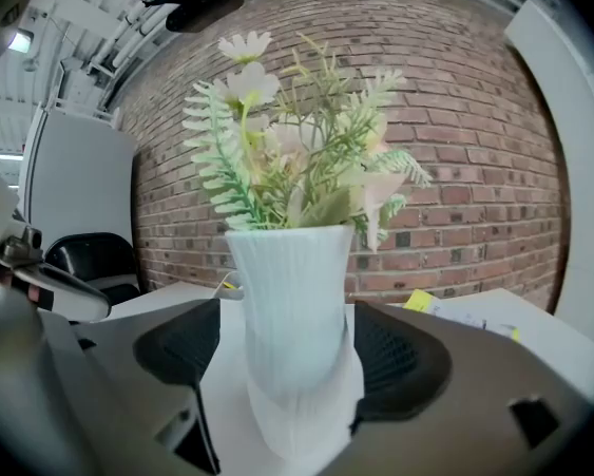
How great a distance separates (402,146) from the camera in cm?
34.8

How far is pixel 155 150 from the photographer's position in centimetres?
55.5

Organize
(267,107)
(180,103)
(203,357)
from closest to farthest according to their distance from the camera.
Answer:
(203,357) < (267,107) < (180,103)

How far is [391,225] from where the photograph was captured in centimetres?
38.6

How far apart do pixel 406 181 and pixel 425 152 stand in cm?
10.4

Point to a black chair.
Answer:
(99,255)

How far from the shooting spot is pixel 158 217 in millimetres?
588

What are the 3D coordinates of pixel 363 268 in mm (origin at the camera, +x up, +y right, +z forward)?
(-84, 180, 417)

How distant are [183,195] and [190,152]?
179 mm

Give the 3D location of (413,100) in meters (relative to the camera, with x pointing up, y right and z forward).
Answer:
(0.388, 0.347, 0.314)

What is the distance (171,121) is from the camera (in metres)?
0.514

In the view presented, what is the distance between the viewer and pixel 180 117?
0.499 metres

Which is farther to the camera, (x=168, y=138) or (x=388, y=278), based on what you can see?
(x=168, y=138)

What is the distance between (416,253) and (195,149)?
2.696ft

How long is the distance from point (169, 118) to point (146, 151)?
23.7cm

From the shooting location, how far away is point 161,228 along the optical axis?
1.930 feet

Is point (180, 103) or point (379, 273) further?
point (180, 103)

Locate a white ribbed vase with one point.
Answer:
(289,307)

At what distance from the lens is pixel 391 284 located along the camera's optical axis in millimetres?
404
